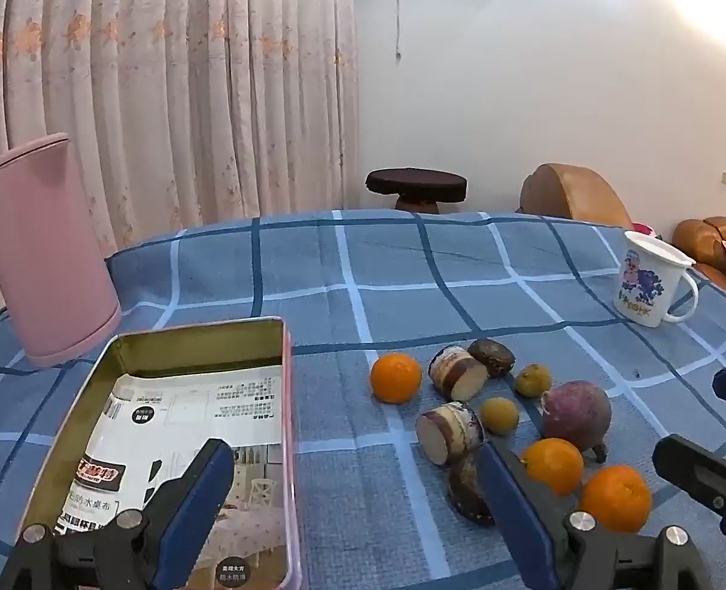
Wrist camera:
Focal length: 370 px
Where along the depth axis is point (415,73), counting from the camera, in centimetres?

225.9 cm

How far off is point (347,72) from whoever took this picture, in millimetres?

2169 mm

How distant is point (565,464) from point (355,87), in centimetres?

265.1 cm

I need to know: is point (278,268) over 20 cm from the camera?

Yep

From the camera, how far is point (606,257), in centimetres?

47.7 cm

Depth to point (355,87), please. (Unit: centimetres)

230.5 cm

